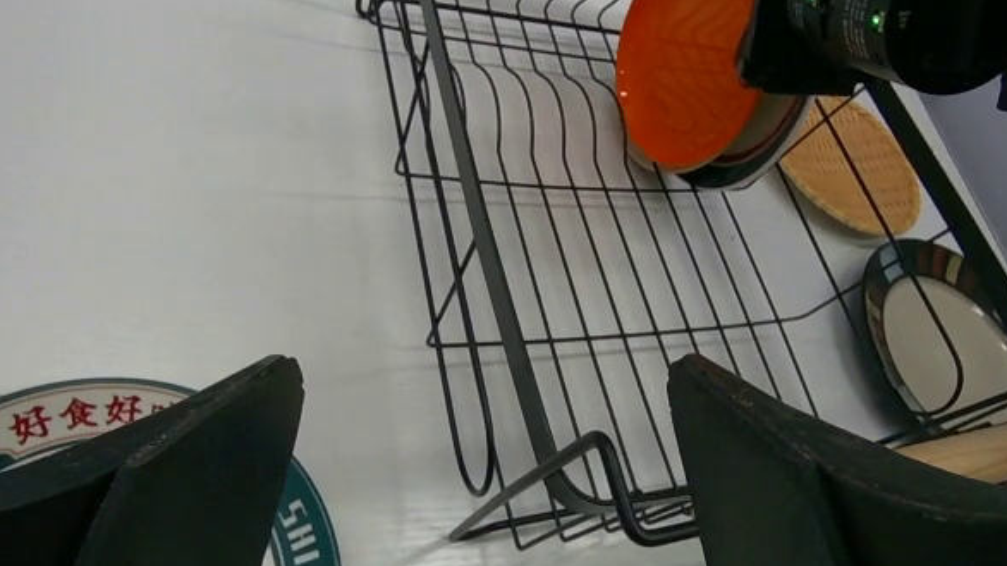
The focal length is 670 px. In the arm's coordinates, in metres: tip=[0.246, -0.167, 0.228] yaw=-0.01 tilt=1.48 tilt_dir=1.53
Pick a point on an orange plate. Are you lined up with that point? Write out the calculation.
Orange plate: pixel (688, 45)
Spot straight below the gripper: (339, 556)
Gap right in the image: about 0.177 m
Gap up in the image: about 0.329 m
Image right, in the arm's axes = (cos(yaw), sin(yaw)) = (cos(-0.01), sin(-0.01)) = (1.000, -0.010)
Image up, in the arm's axes = (-sin(yaw), cos(yaw)) = (0.010, 1.000)
Move = gap right * image right + gap up * image up = 0.177 * (1.000, -0.010) + 0.329 * (0.010, 1.000) = (0.180, 0.327) m
Target = tip + move = (0.246, -0.167) + (0.180, 0.327) = (0.426, 0.160) m
Distance to move = sqrt(0.180^2 + 0.327^2) = 0.373 m
Lined up (within 0.02 m)? 0.373 >= 0.02, so no
